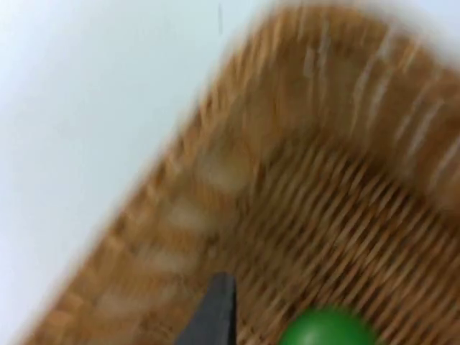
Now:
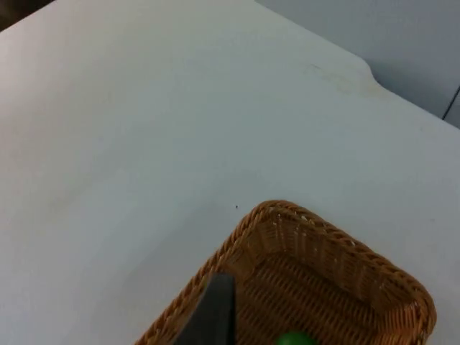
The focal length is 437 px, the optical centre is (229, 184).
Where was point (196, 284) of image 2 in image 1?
[120, 232]
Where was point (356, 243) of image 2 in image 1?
out of view
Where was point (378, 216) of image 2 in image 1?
out of view
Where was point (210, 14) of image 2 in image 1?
out of view
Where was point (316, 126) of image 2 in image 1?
out of view
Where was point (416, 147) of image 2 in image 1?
out of view
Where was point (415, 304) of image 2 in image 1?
out of view
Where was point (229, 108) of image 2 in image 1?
out of view
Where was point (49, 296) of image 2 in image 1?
out of view
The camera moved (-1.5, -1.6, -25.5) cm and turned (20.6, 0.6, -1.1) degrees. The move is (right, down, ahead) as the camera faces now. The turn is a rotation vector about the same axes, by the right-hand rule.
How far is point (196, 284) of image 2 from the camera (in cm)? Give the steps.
Same point in image 1: (120, 232)
Lens distortion: small
Without the rotation = (120, 232) rotated by (-20.6, -0.6, 1.1) degrees = (100, 403)
Shift in y = 403 - 284 = 119 px
Pixels from centre = 403 - 184 = 219 px
Depth = (focal length * move down - pixels from centre * move ahead) / shift = (437 * (-1.6) - 219 * (-25.5)) / 119 = (-699.2 - (-5584.5)) / 119 = 4885.3 / 119 = 41.1 cm
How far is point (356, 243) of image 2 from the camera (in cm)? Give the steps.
Same point in image 1: out of view, so can't triangulate
Depth by eye ≈ 42.1 cm
